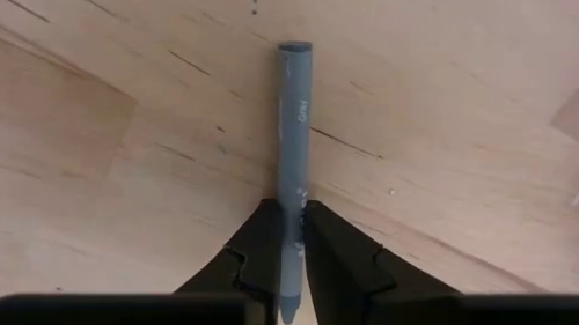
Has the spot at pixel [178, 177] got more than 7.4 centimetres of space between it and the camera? yep
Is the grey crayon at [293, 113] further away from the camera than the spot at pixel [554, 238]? nope
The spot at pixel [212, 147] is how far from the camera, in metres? 0.093 metres, roughly.
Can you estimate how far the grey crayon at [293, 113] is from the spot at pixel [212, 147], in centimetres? Around 2.2 centimetres.
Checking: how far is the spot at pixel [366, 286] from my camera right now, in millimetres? It's 64 millimetres away.
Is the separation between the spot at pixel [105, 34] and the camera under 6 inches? yep
